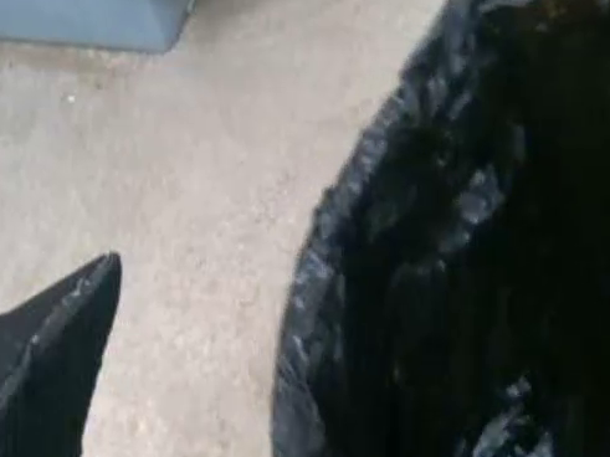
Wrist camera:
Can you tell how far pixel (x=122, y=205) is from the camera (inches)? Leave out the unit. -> 22.8
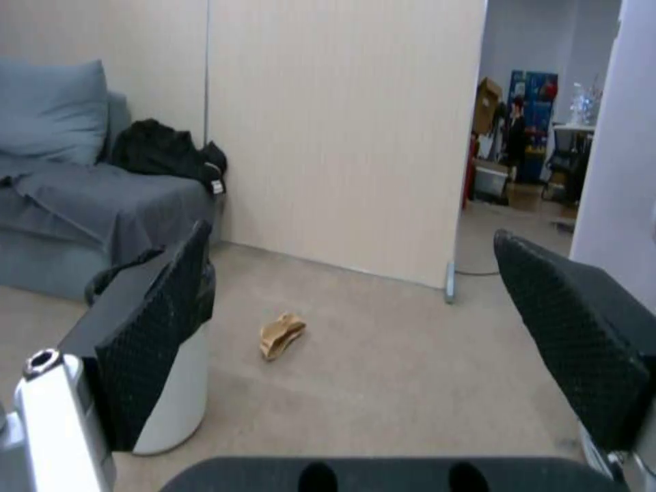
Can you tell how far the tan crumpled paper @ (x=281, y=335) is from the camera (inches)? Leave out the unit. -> 40.4
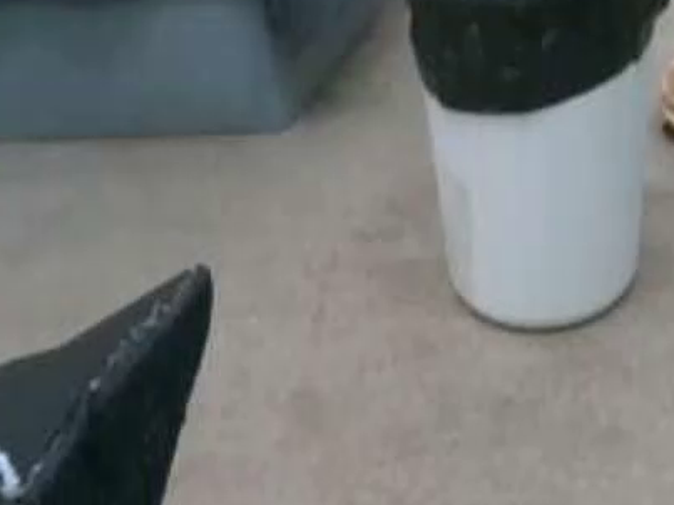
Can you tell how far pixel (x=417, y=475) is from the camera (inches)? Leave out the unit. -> 25.8
